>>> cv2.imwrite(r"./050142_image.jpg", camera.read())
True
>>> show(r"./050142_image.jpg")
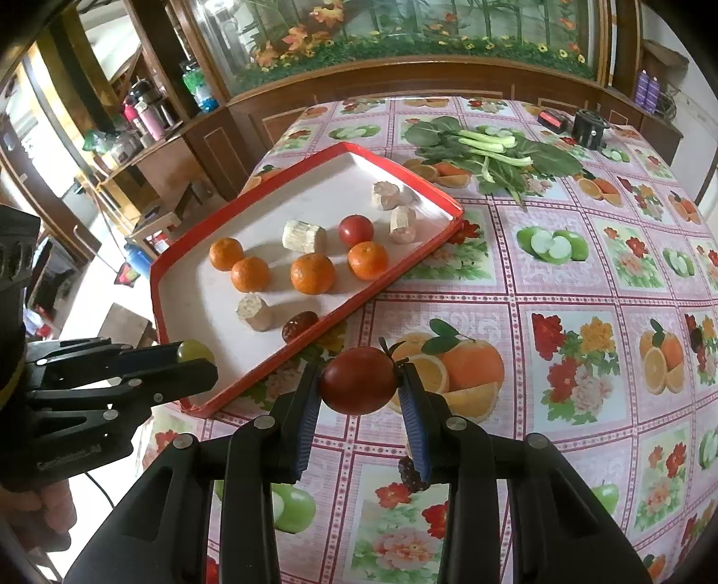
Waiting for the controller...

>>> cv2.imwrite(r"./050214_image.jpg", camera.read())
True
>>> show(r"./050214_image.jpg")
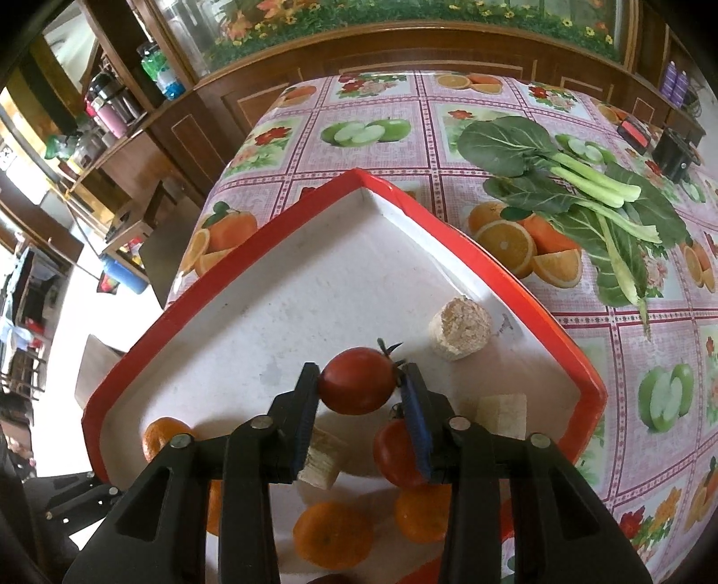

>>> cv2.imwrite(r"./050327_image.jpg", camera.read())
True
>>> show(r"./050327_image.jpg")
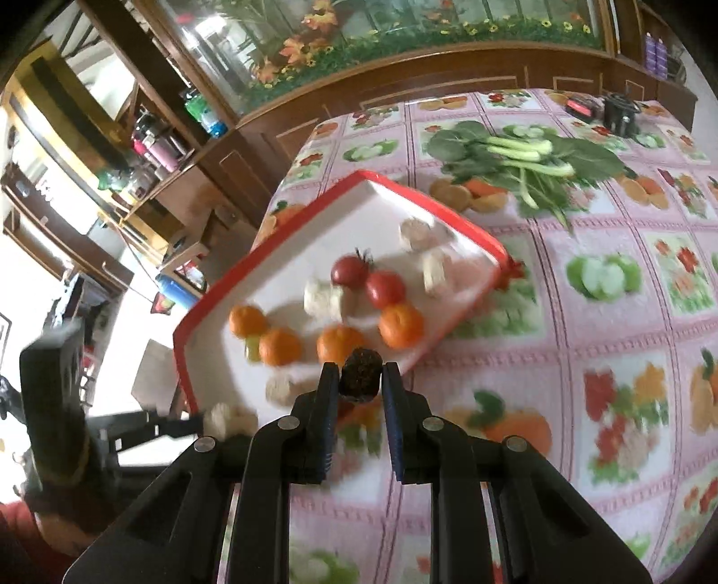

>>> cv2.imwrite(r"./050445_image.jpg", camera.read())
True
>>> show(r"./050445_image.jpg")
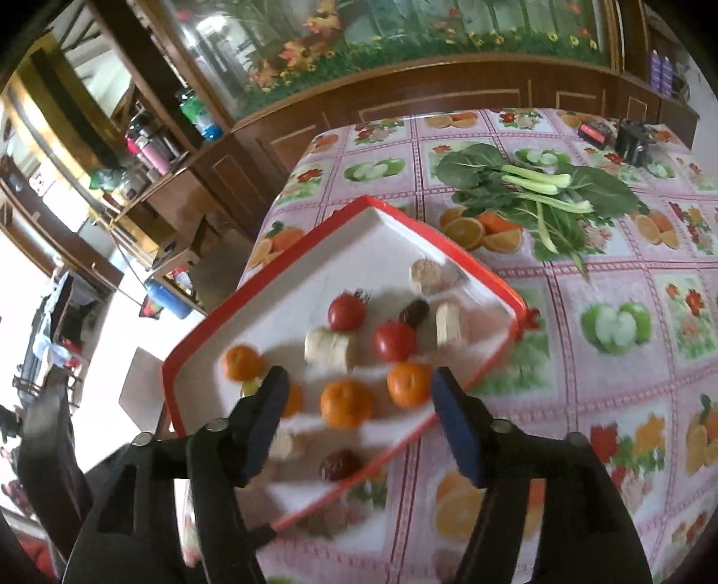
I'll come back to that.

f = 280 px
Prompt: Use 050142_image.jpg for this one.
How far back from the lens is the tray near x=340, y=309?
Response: 195 mm

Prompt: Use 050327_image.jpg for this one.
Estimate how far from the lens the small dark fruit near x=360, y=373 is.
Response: 117 mm

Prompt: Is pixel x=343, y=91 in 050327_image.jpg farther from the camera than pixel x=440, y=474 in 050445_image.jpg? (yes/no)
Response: Yes

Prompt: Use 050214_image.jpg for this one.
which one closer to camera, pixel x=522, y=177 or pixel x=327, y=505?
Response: Pixel x=327, y=505

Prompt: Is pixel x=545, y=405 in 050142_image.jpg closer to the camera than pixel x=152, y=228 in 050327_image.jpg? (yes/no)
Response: Yes

